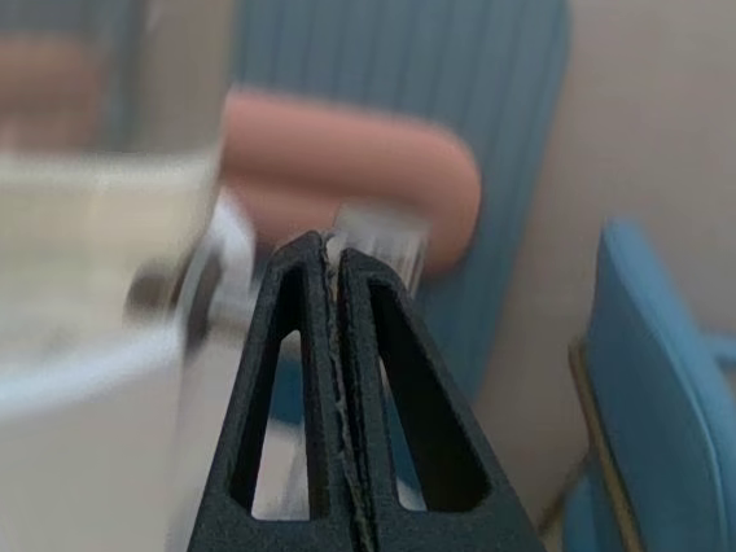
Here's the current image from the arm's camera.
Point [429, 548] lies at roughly 8 centimetres from the camera.
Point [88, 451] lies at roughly 24 centimetres from the camera.
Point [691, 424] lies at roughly 79 centimetres from the camera.
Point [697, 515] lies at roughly 78 centimetres from the camera.
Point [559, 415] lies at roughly 141 centimetres from the camera.
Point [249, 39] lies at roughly 121 centimetres from the camera.
